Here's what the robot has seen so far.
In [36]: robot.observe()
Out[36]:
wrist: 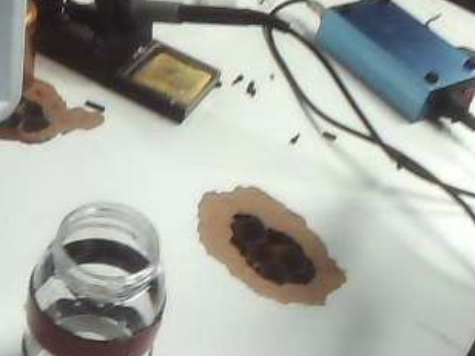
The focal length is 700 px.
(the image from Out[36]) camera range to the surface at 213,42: 65.2 cm
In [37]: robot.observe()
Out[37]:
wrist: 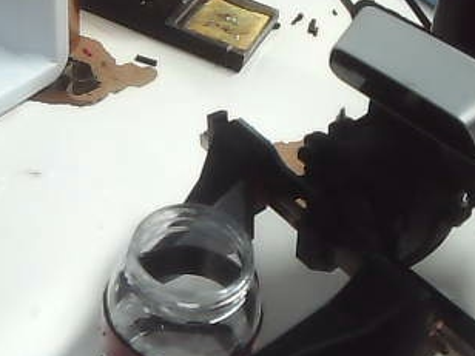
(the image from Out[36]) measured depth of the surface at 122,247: 29.5 cm
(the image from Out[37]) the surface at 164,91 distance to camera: 49.4 cm
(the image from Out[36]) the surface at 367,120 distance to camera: 61.8 cm
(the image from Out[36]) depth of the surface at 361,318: 45.9 cm
